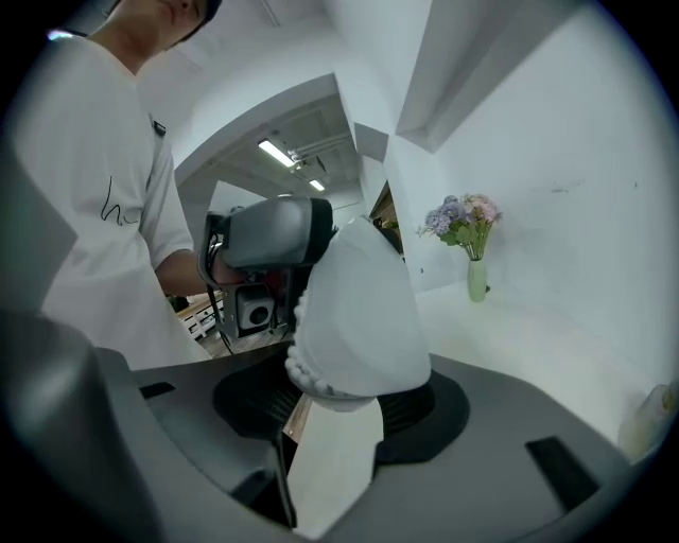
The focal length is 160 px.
the point at (476, 175) z distance from camera:
16.1 inches
Euclidean the point at (401, 143)–the point at (333, 195):
178.4 inches
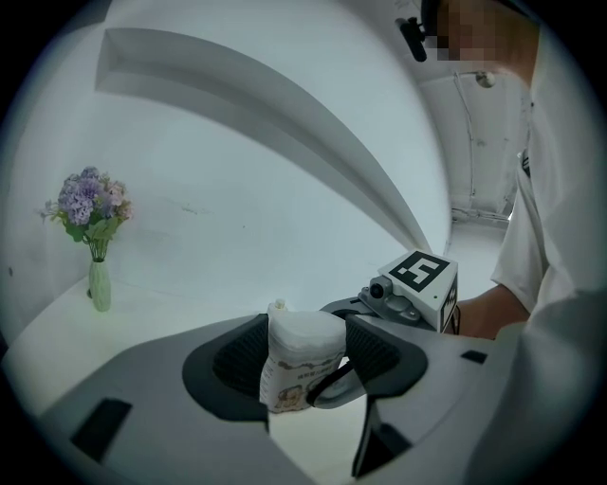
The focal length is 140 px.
the point at (321, 279) z distance from camera:
26.9 inches
Euclidean the point at (284, 157)–the point at (242, 305):
22.2 inches
